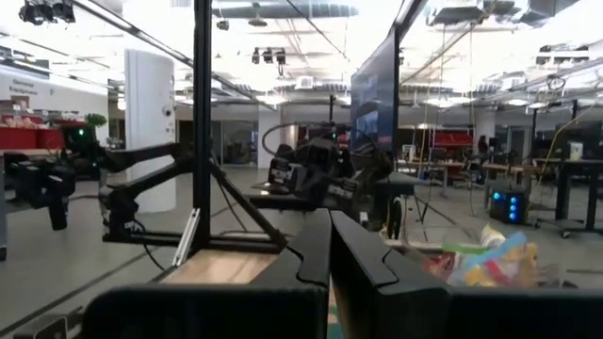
Question: Pick the farther one: point (45, 252) or point (461, 147).
Answer: point (461, 147)

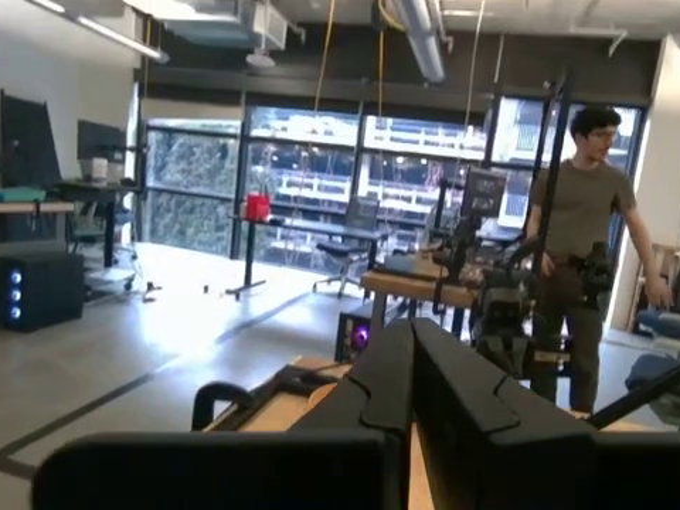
Question: Pick the farther one: point (20, 435) or point (122, 388).
Answer: point (122, 388)

